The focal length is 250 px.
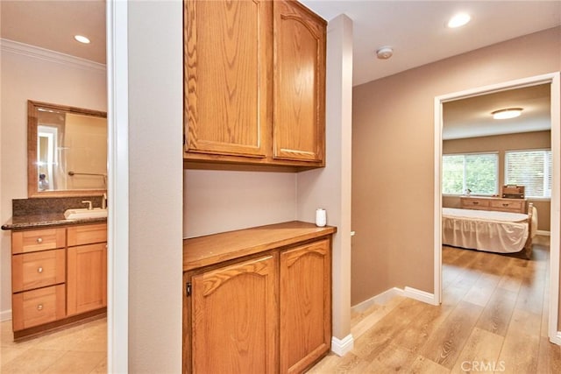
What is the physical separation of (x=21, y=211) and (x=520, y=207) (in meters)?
8.40

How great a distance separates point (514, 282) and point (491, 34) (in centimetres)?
293

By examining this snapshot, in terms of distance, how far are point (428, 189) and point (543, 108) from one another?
3.75m

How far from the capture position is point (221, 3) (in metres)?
1.29

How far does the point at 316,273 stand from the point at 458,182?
7.47 m

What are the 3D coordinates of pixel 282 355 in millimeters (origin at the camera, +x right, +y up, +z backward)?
(13, -998, -1493)

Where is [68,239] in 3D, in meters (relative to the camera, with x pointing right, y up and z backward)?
(-1.78, -0.44, -2.11)

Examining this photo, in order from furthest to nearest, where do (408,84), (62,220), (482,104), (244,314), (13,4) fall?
(482,104), (408,84), (62,220), (13,4), (244,314)

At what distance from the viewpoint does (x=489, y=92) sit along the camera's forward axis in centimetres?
222

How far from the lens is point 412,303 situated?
2594 mm

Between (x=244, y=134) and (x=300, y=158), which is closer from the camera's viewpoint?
(x=244, y=134)

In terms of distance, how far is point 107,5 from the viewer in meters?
0.88

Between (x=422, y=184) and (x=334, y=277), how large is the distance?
59.8 inches

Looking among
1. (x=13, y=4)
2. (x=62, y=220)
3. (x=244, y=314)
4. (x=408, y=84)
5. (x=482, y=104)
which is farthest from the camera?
(x=482, y=104)

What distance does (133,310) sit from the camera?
2.89 ft

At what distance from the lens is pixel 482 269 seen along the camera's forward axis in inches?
143

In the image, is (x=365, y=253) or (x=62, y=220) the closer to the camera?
(x=62, y=220)

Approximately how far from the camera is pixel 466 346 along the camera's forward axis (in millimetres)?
1912

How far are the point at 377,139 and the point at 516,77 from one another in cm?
126

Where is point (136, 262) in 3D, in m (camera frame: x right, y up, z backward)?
(-0.51, -0.26, -0.88)

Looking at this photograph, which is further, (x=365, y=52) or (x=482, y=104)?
(x=482, y=104)

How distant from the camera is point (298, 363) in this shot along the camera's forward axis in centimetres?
159

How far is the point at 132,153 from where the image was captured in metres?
0.87
